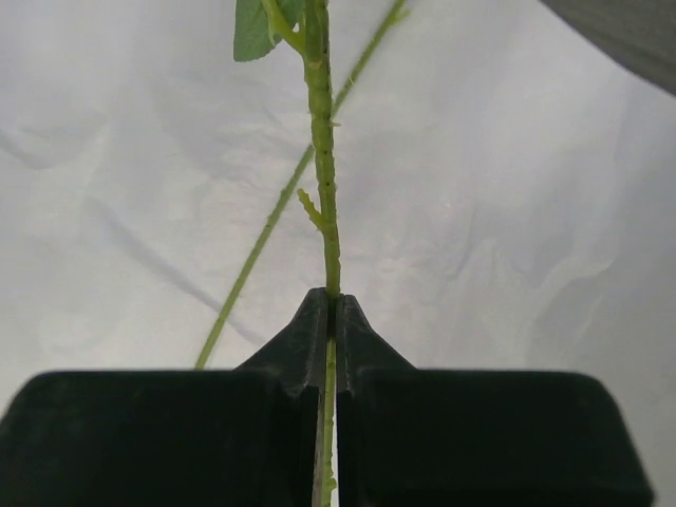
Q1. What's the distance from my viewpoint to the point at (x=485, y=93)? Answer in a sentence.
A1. The estimated depth of the point at (x=485, y=93) from the camera is 245 millimeters.

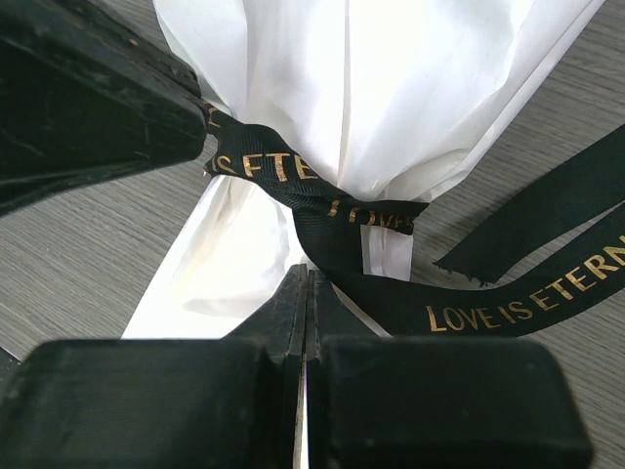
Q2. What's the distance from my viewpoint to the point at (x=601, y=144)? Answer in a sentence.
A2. The estimated depth of the point at (x=601, y=144) from the camera is 149 millimeters.

